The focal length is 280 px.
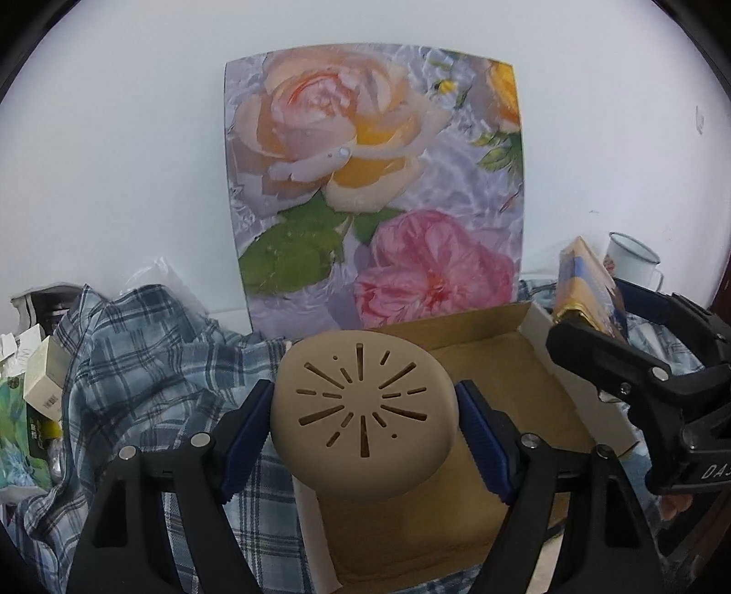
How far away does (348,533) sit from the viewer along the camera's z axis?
13.2 cm

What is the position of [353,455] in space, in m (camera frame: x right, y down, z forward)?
(-0.004, 0.048, 0.083)

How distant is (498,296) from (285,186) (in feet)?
0.808

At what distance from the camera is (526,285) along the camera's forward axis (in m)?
0.309

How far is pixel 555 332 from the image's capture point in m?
0.091

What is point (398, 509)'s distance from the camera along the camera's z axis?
0.145 metres

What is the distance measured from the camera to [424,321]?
230 mm

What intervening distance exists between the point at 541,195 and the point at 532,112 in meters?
0.120

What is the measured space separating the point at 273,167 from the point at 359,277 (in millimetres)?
130

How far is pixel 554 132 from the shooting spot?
258 mm

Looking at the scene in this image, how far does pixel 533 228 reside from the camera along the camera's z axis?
0.343 m

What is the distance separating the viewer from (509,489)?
0.178ft

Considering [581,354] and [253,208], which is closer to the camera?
[581,354]

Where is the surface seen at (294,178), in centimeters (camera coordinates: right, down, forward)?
(-6.1, -11.3, 22.1)

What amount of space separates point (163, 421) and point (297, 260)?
189mm

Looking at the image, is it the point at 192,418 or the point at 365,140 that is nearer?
the point at 192,418
